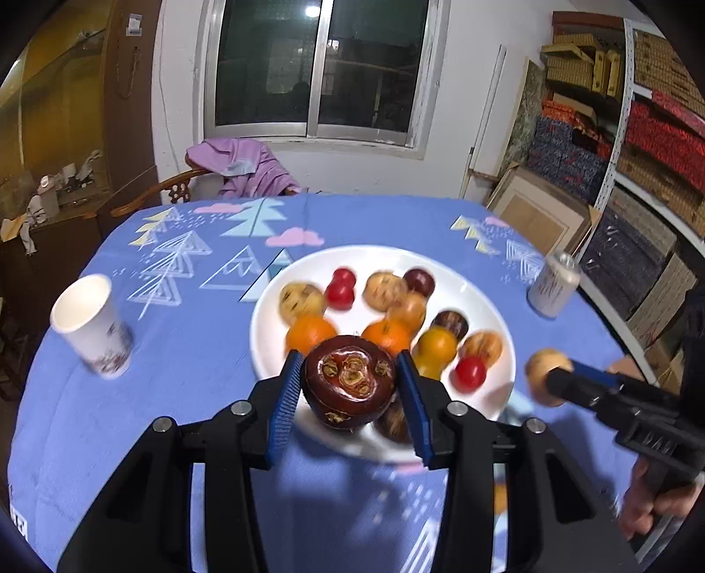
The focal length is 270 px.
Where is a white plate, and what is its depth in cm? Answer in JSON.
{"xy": [456, 293], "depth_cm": 31.0}
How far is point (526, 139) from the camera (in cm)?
117.4
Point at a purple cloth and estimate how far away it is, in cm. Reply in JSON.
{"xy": [250, 169], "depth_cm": 87.7}
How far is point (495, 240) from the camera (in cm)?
49.1
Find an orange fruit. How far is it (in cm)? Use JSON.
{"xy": [309, 331], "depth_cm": 20.4}
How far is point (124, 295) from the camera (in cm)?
26.6
